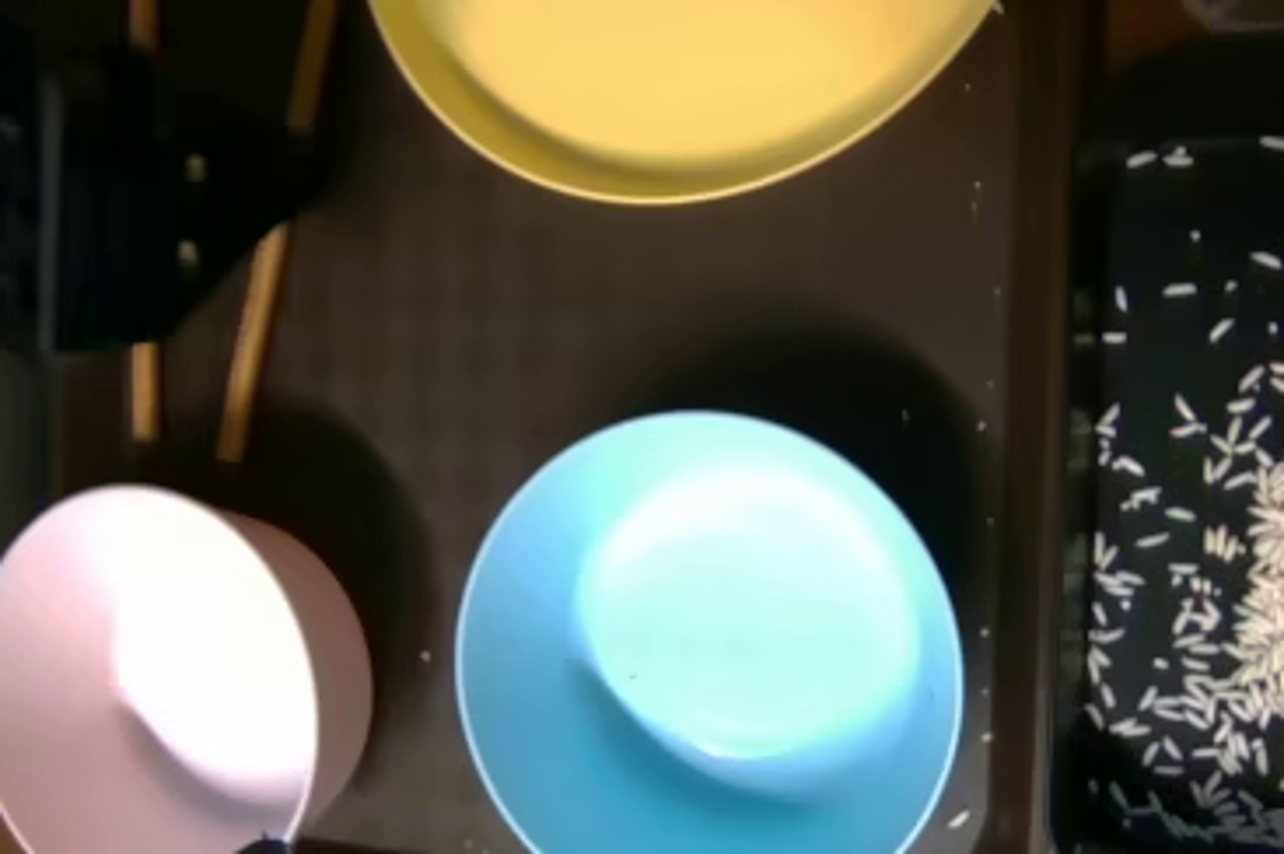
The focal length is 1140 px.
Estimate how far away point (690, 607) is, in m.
0.30
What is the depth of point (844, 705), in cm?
28.9
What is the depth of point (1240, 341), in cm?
26.4
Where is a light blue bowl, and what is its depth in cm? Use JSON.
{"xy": [704, 666], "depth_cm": 30.1}
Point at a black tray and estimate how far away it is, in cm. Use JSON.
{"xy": [512, 316], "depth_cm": 32.0}
